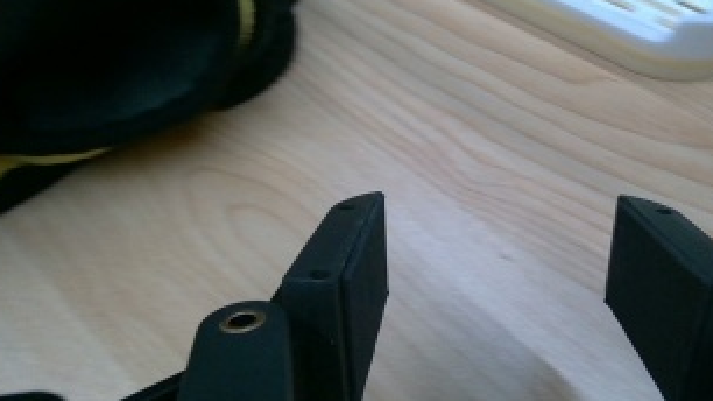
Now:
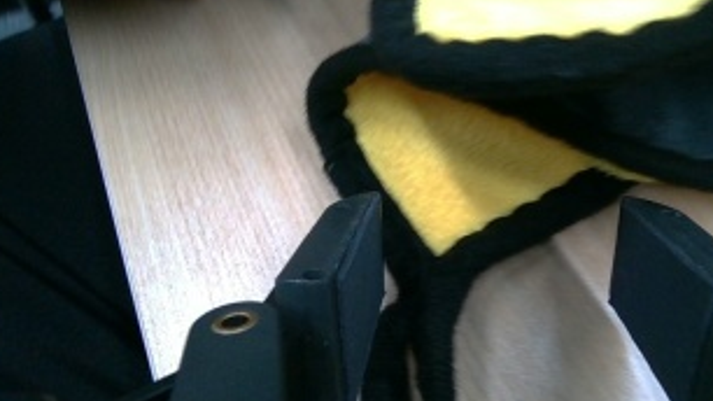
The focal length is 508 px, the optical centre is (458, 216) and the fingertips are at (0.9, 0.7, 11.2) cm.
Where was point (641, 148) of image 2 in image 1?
[78, 133]
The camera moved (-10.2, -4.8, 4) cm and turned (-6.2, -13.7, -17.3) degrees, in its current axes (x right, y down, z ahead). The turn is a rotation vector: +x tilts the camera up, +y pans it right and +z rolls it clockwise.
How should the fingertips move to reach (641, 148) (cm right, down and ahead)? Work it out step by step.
Same point in image 1: (78, 133)
Lens distortion: small
With the camera's turn undone = (78, 133) rotated by (6.2, 13.7, 17.3) degrees = (275, 7)
Disparity in x = 275 − 641 = -366 px
Pixels from centre = 275 − 458 = -183 px
Depth = (focal length × move right − pixels from centre × move ahead) / disparity = (508 × (-10.2) − (-183) × 4) / (-366) = (-5181.6 − (-732)) / (-366) = -4449.6 / (-366) = 12.2 cm
Right of the camera = (x − centre x) × depth / focal length = (641 − 458) × 12.2 / 508 = 4.4 cm
Down from the camera = (y − centre y) × depth / focal length = (148 − 216) × 12.2 / 508 = -1.6 cm
Offset = (right, down, depth) − fingertips = (4.4, -1.6, 12.2) − (0.9, 0.7, 11.2) = (3.5, -2.3, 1.0) cm
Would closing now pinch that exact spot? no
